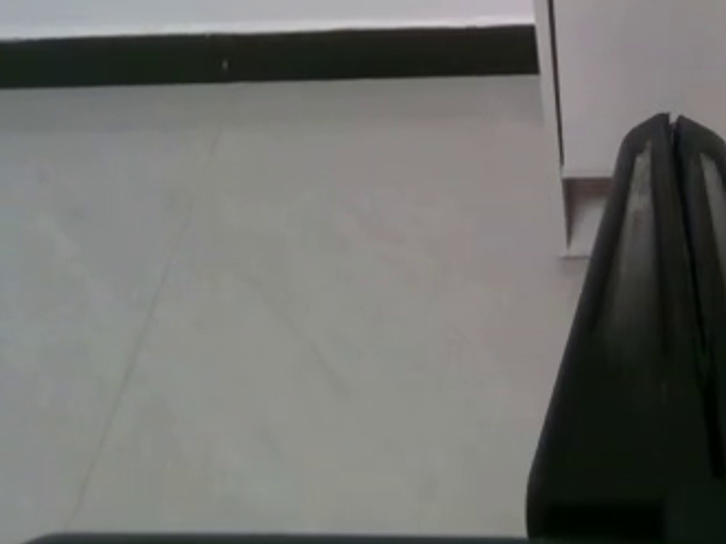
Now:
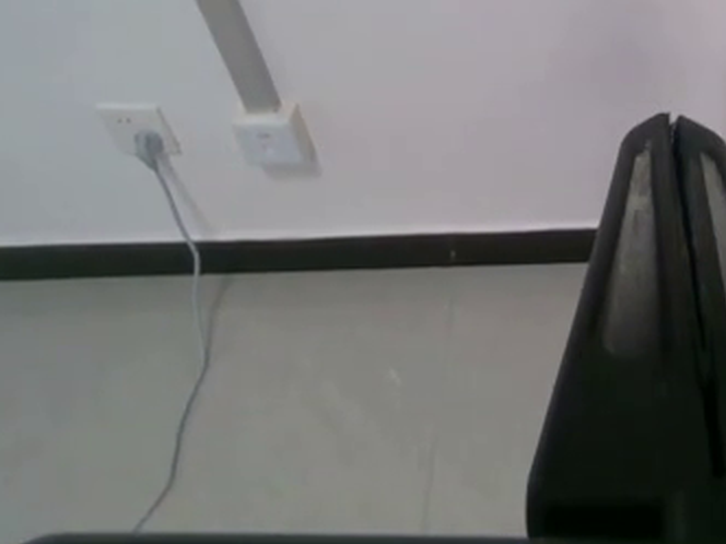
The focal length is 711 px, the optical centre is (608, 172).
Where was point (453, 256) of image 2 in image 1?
[217, 68]
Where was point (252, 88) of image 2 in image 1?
out of view
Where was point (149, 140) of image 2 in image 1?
out of view
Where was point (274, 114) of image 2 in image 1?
out of view
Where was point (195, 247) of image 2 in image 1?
out of view
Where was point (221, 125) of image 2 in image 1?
out of view
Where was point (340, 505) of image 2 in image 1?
[14, 355]
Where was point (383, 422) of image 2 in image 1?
[94, 259]
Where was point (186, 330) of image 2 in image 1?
out of view
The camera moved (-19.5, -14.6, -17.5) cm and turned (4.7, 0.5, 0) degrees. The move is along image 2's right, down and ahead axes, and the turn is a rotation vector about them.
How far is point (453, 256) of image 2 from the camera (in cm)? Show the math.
In image 1: (217, 68)
Lens distortion: small
With the camera's turn undone = (217, 68) rotated by (-4.7, -0.5, 0) degrees = (212, 127)
Disparity in x = 212 - 453 = -241 px
Pixels from centre = 212 - 608 = -396 px
Depth = (focal length * move right - pixels from centre * move ahead) / disparity = (711 * (-19.5) - (-396) * (-17.5)) / (-241) = (-13864.5 - 6930) / (-241) = -20794.5 / (-241) = 86.3 cm
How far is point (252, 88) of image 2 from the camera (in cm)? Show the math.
In image 1: out of view, so can't triangulate
Depth by eye: about 67.2 cm
